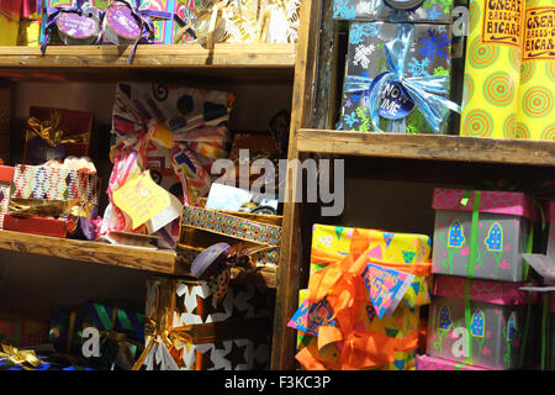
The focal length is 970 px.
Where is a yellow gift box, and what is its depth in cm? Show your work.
Position in the image: (376, 252)
Edges: (312, 236), (427, 277)
Span in pixels = sqrt((427 - 312)^2 + (277 - 236)^2) = 122 px
Physical span: about 12.9 cm
Distance = focal length * physical span / span in pixels = 970 * 12.9 / 122 = 102.6 cm
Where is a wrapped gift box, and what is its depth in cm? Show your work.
Position in the image: (167, 142)
Edges: (102, 235), (196, 89)
Span in pixels = sqrt((196 - 102)^2 + (235 - 89)^2) = 174 px
Physical span: about 23.1 cm
Distance = focal length * physical span / span in pixels = 970 * 23.1 / 174 = 128.8 cm
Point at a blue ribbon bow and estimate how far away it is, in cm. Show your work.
Position in the image: (412, 85)
Edges: (347, 75), (444, 117)
Span in pixels = sqrt((444 - 347)^2 + (117 - 75)^2) = 106 px
Physical span: about 11.3 cm
Distance = focal length * physical span / span in pixels = 970 * 11.3 / 106 = 103.4 cm
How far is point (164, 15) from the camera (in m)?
1.219
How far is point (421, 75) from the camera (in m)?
1.040
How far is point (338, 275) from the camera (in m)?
1.018
